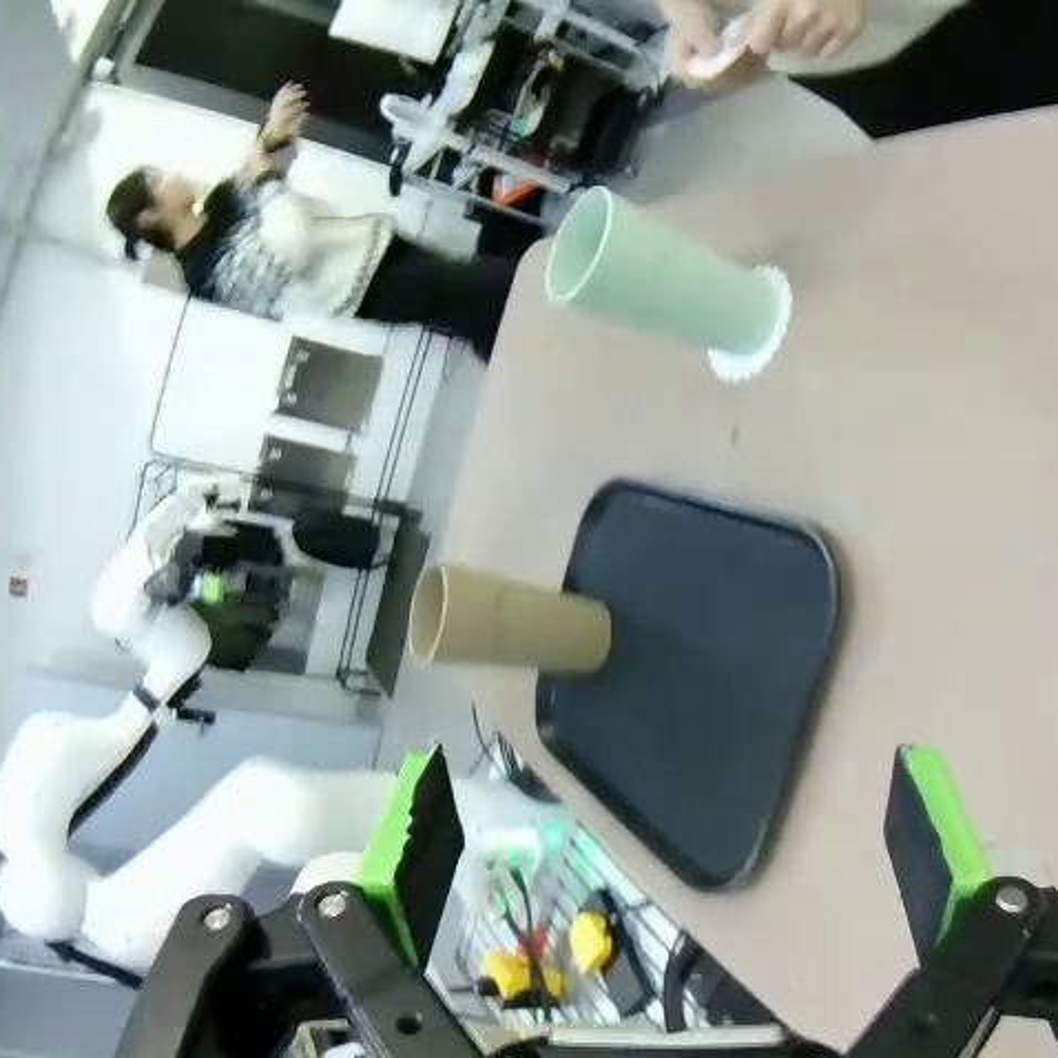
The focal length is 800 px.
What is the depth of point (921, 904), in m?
0.110
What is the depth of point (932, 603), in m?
0.424
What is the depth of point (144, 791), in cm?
351.5
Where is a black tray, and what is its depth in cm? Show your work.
Pixel: (682, 731)
Edges: (641, 838), (726, 506)
Apparent size = sqrt((726 - 641)^2 + (838 - 506)^2) = 343 px
True size ≈ 26.0 cm
Depth = focal length * true size / apparent size = 800 * 26.0 / 343 = 60.6 cm
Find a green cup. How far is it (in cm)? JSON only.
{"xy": [618, 266], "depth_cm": 50.0}
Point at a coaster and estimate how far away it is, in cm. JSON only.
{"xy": [731, 366], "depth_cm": 61.7}
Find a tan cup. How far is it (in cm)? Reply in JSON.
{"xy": [472, 618], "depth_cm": 60.2}
